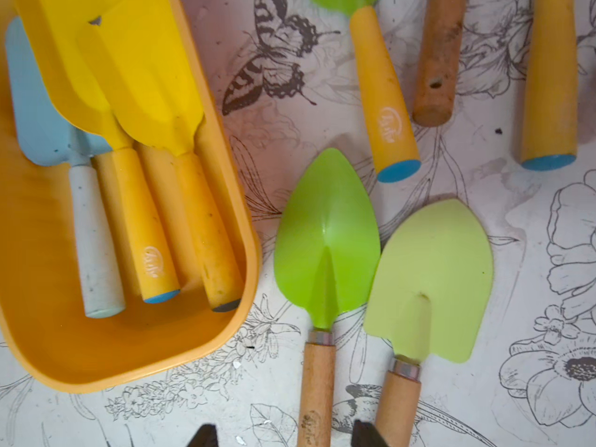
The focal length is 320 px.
[request] Does moving the blue shovel at x=53, y=141 to the image centre require decreasing its x-coordinate?
[reply] No.
[request] One statement says the yellow shovel at x=131, y=44 is right of the image centre; another says it is left. Which should be accepted, the second or the first?
[reply] The second.
